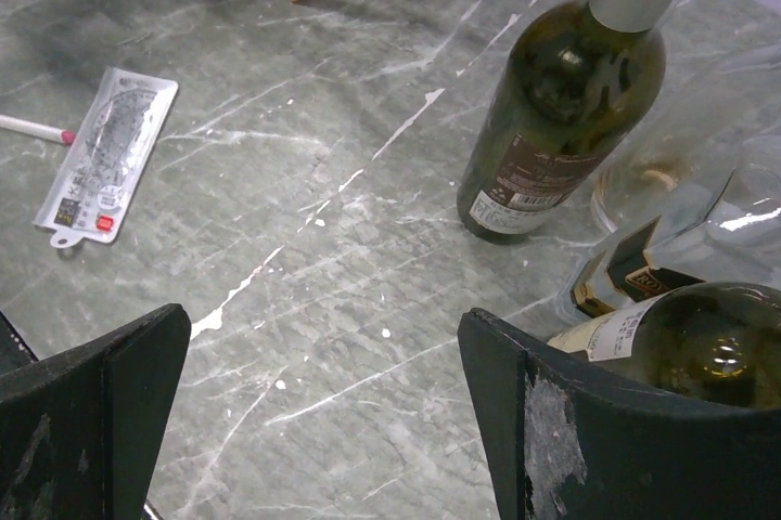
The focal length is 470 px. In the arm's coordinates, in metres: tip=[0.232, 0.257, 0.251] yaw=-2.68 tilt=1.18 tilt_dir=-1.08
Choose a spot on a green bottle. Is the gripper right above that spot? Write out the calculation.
Green bottle: pixel (557, 107)
Spot straight below the gripper: (356, 372)
Offset right in the picture ≈ 0.107 m
Offset up in the picture ≈ 0.112 m
Picture right, in the arm's axes = (cos(yaw), sin(yaw)) = (cos(-2.68), sin(-2.68)) = (-0.895, -0.445)
Picture up, in the arm's axes = (-sin(yaw), cos(yaw)) = (0.445, -0.895)
Move = offset right × picture right + offset up × picture up = 0.107 × (-0.895, -0.445) + 0.112 × (0.445, -0.895) = (-0.046, -0.148) m
Goal = tip + move = (0.232, 0.257) + (-0.046, -0.148) = (0.186, 0.109) m
Distance to move = √((-0.046)² + (-0.148)²) = 0.155 m
Lined up (within 0.02 m)? 0.155 ≥ 0.02, so no
